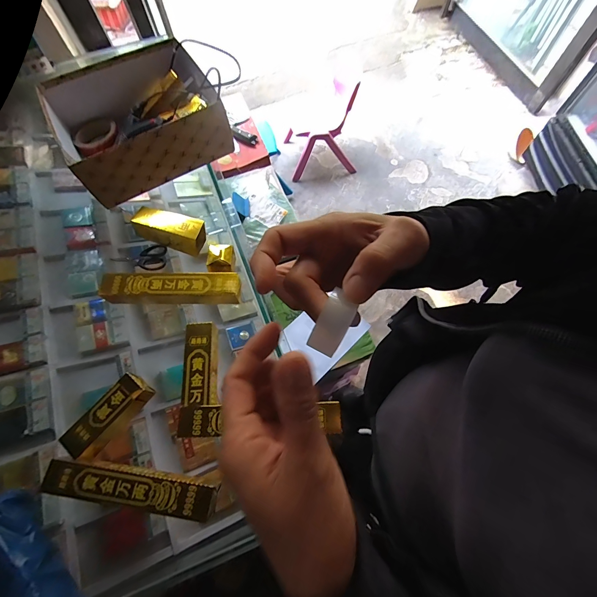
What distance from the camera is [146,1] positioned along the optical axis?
153.8 cm

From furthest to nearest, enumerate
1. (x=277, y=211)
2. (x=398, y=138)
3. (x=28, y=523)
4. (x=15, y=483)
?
(x=398, y=138) → (x=277, y=211) → (x=15, y=483) → (x=28, y=523)

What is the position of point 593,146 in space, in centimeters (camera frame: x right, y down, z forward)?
(118.3, -60.9, 126.4)

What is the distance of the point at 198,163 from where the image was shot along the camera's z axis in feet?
2.189

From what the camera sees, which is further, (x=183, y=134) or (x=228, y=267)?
(x=183, y=134)

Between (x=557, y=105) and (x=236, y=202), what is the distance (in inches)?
77.12

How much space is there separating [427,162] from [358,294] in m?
1.863

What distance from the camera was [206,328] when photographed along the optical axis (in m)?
0.505

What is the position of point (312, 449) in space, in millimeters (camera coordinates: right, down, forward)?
(7, 75, 157)

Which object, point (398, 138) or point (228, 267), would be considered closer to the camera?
point (228, 267)

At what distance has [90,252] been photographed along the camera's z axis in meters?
0.704

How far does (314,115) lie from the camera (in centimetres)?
167.2

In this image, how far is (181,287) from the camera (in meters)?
0.532

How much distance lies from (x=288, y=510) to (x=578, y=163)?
5.852 ft

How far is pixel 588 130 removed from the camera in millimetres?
1269

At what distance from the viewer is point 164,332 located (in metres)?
0.687

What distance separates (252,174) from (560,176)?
1.372 m

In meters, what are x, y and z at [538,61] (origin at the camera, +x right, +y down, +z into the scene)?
(1.347, -1.328, 1.771)

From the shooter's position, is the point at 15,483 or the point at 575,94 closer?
the point at 15,483

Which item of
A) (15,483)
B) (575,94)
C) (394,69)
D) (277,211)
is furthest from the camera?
(394,69)

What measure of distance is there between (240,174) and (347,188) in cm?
88.6

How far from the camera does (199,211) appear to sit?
2.832ft

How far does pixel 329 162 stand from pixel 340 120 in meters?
0.248
